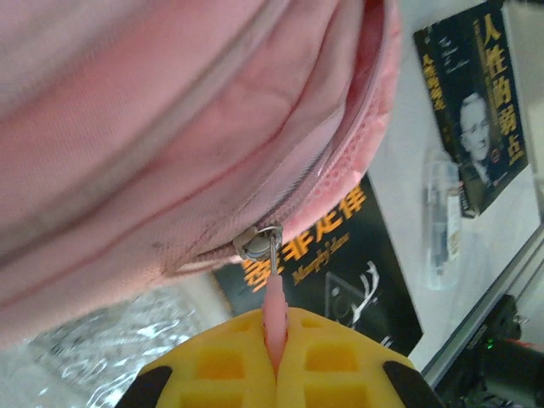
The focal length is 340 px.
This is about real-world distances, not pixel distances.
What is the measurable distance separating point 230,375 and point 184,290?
0.137m

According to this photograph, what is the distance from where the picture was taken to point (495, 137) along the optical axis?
15.50 inches

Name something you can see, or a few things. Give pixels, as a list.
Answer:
- metal slider (257, 242)

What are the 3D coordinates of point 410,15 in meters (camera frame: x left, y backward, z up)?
(-0.134, -0.321, 0.182)

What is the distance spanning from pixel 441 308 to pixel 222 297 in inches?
10.46

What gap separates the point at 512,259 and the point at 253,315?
1.669ft

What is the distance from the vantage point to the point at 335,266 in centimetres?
24.9

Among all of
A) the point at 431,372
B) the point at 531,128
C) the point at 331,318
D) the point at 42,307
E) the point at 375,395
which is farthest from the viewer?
the point at 531,128

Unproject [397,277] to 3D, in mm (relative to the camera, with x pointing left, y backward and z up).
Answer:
(-109, -290, -64)

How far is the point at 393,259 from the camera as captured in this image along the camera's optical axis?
0.288 meters

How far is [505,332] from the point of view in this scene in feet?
1.431

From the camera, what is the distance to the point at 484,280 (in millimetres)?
414

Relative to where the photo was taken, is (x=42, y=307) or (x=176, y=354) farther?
(x=42, y=307)

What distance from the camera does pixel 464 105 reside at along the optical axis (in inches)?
14.00

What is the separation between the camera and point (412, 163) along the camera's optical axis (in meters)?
0.327

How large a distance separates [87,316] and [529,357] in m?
0.435

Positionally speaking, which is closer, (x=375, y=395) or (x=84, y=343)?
(x=375, y=395)

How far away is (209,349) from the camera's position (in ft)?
0.233
